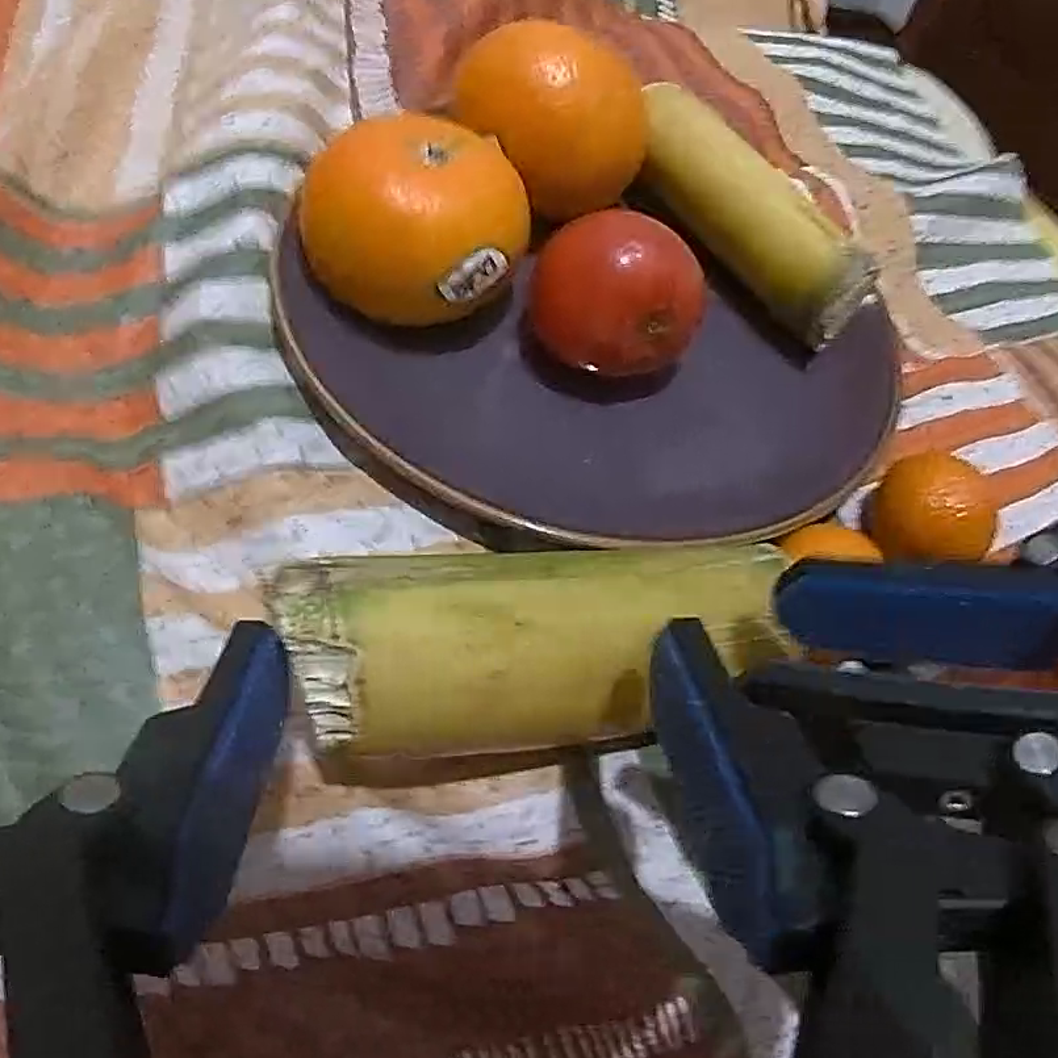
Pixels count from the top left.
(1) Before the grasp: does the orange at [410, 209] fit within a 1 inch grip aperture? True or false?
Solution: false
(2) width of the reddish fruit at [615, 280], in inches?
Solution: 1.8 inches
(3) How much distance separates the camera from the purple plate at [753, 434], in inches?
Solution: 8.6 inches
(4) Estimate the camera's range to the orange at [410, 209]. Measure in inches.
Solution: 7.6 inches
